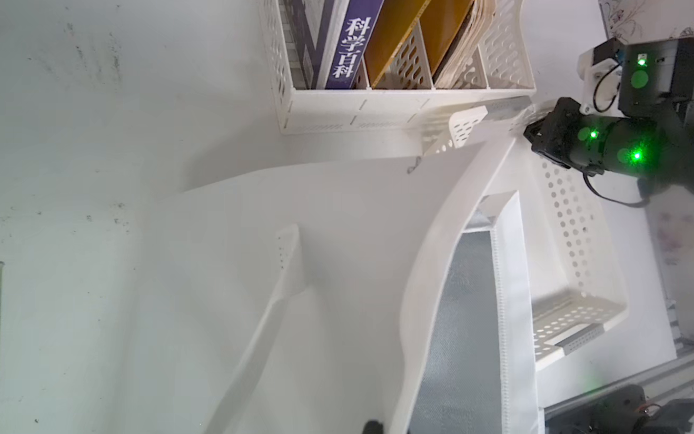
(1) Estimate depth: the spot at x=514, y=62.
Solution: 18.8 in
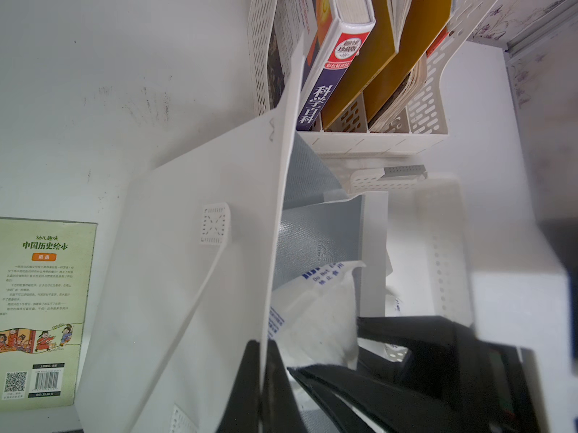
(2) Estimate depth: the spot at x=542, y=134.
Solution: 27.7 in
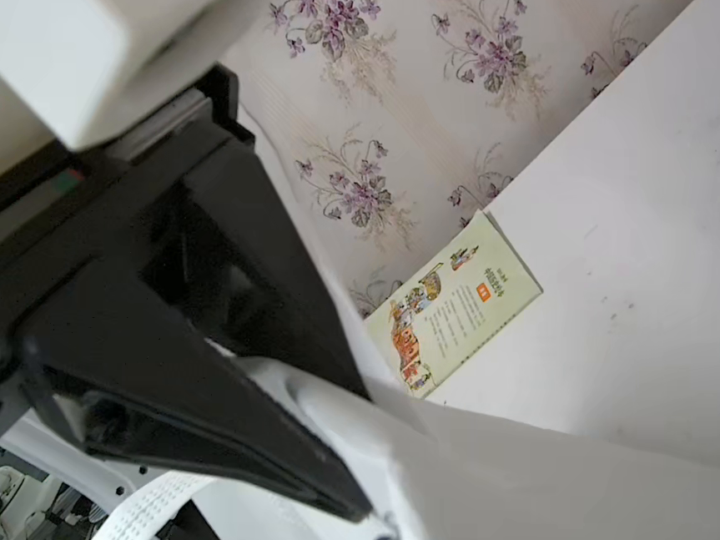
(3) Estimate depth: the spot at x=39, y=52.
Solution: 2.9 in
